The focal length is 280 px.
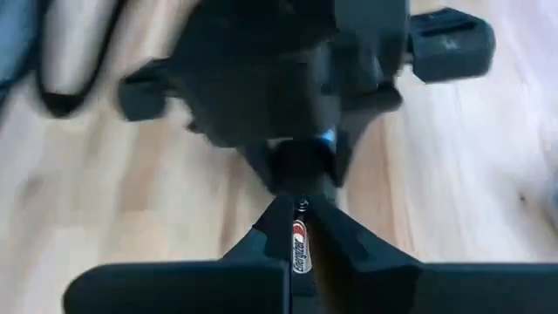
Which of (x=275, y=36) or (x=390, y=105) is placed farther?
(x=390, y=105)

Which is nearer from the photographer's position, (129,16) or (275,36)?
(275,36)

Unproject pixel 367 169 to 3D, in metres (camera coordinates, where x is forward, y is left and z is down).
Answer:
(0.198, -0.063, 0.008)

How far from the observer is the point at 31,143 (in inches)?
9.74

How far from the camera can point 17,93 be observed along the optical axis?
27.4 centimetres

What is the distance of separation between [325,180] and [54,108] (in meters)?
0.260

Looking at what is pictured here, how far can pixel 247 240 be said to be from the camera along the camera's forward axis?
6.8 cm

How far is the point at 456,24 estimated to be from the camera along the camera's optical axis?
110mm

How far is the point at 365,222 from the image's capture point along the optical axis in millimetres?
184

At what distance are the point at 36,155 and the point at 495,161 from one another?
35.9 centimetres

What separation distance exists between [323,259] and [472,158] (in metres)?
0.164

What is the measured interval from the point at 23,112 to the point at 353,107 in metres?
0.303

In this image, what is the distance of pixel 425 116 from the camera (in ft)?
0.678

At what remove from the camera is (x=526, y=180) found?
0.180 m

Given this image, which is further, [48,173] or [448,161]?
[48,173]

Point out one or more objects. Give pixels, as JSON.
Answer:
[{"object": "battery", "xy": [298, 247]}]

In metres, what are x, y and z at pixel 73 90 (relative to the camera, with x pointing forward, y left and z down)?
(0.267, 0.195, -0.065)

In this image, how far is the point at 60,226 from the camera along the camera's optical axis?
0.698ft
